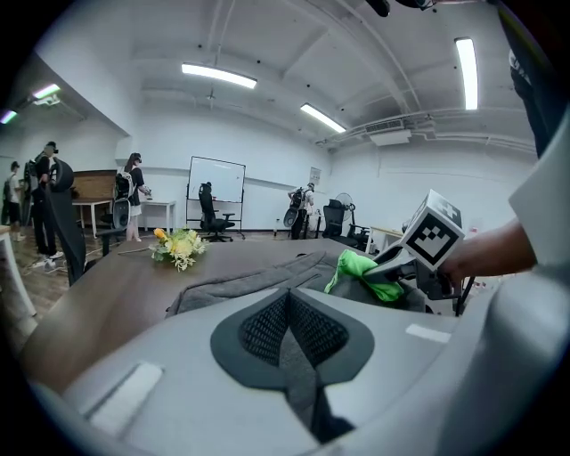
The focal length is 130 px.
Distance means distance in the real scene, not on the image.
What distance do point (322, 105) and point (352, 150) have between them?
1878 mm

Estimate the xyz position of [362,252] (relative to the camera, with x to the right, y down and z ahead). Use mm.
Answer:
(446, 172, 730)

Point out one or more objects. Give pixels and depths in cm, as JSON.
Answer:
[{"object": "cloth", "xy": [361, 272], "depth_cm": 24.2}]

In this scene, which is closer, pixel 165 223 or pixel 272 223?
pixel 165 223

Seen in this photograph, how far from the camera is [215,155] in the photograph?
2709 mm

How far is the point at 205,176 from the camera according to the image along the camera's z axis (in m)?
2.486

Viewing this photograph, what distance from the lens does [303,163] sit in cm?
392.3

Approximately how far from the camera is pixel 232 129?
2.721 meters

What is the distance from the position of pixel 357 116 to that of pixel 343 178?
1.940m

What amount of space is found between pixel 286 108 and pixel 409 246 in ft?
12.307

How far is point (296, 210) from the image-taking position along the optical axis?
3.018 m

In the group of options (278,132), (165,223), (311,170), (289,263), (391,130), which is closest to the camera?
(289,263)

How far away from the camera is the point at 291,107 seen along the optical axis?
2.582m

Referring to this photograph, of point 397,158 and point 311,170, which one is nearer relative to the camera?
point 397,158

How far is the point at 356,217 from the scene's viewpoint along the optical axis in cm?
372.5

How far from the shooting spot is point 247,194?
3.329m

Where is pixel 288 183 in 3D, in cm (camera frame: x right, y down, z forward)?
(3.3, -116.4, 382.3)

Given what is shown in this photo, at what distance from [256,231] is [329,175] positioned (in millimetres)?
3219
